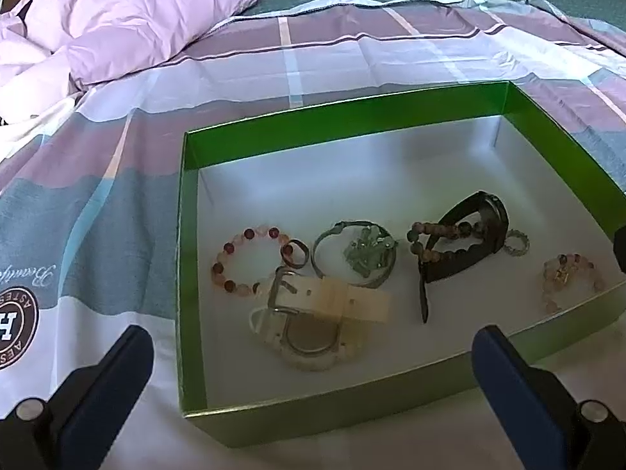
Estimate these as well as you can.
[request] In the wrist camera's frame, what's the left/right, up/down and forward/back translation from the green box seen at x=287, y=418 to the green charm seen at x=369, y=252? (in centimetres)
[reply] Right 5.0 cm, then up 6.3 cm, then forward 11.1 cm
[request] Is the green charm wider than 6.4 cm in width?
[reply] No
